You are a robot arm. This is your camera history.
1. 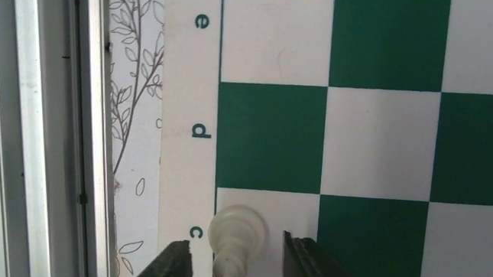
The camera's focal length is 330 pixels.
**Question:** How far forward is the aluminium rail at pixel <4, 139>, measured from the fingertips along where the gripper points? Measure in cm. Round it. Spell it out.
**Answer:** Four centimetres.

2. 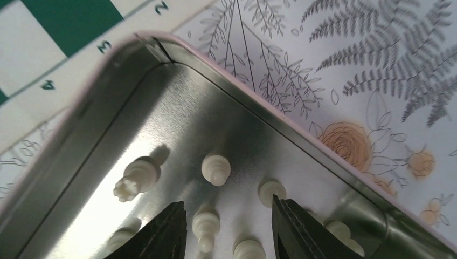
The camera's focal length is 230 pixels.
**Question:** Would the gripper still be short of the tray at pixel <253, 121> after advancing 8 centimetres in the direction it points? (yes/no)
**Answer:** No.

